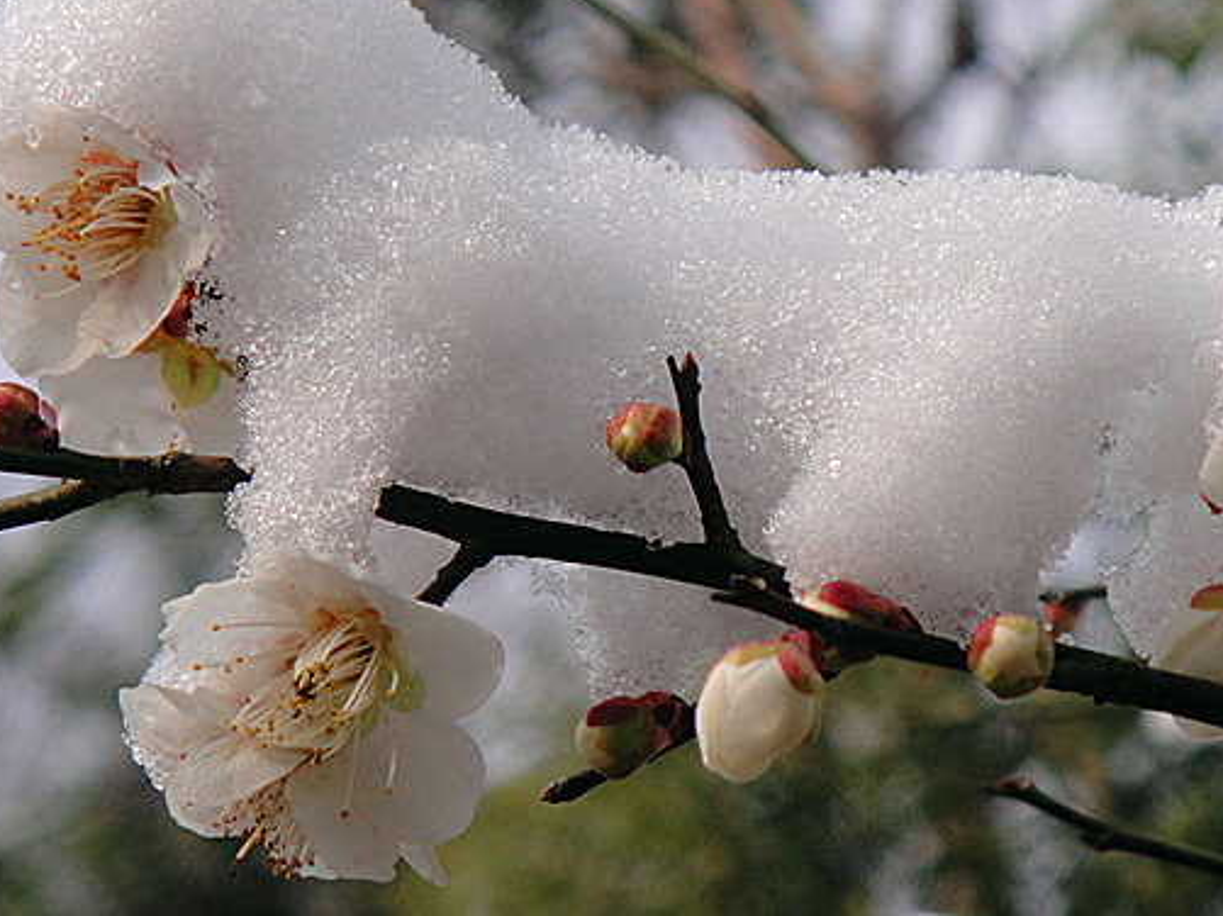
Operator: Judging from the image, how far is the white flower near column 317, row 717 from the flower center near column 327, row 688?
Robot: Roughly 0.2 cm in a straight line.
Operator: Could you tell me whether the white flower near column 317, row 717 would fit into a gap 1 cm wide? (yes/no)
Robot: No
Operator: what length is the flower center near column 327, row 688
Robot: About 1.2 cm.
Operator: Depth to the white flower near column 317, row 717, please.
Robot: About 16.5 cm.
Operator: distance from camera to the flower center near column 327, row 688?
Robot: Approximately 16.5 cm.
